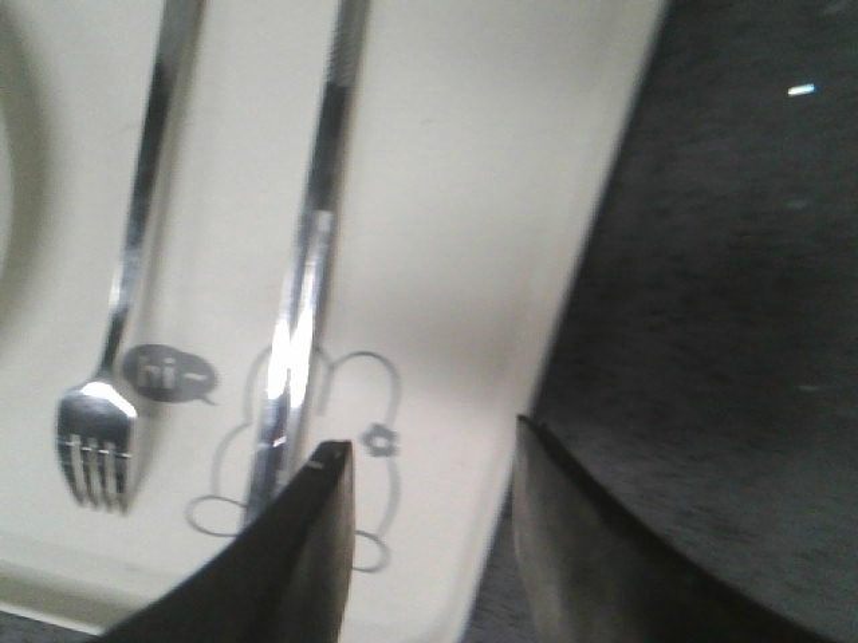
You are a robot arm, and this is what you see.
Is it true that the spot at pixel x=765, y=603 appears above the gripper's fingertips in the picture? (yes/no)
No.

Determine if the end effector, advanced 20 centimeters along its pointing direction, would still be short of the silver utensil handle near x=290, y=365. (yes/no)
No.

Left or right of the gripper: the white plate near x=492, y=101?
Right.

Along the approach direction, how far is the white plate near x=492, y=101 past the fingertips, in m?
0.10 meters.

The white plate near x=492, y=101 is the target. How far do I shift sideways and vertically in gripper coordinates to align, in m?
Right by 0.02 meters, then up by 0.06 meters.

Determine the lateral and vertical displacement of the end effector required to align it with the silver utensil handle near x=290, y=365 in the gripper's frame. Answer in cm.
Left by 5 centimeters, then down by 2 centimeters.

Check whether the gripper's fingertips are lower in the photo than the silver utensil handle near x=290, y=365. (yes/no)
Yes.

